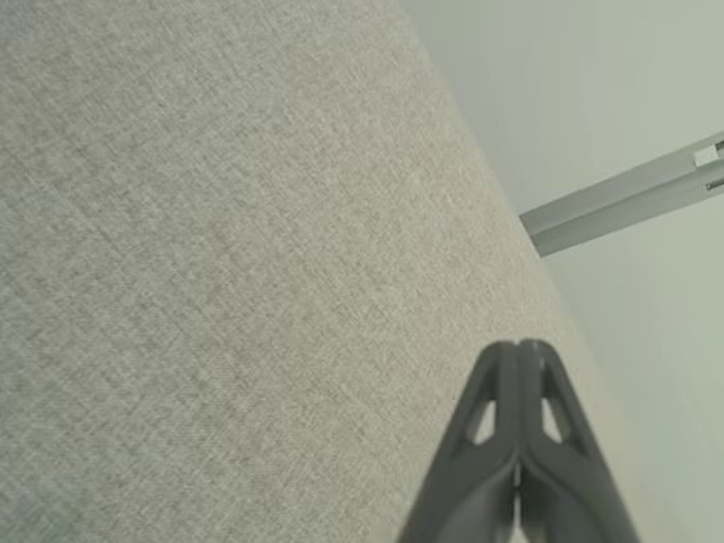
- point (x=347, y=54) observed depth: 29 cm.
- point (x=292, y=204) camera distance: 22 cm.
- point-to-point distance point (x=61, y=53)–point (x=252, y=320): 8 cm.
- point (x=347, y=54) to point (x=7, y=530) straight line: 22 cm.
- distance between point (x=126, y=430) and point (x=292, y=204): 10 cm.
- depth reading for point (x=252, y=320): 19 cm.
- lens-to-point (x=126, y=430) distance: 15 cm.
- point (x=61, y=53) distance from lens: 18 cm.
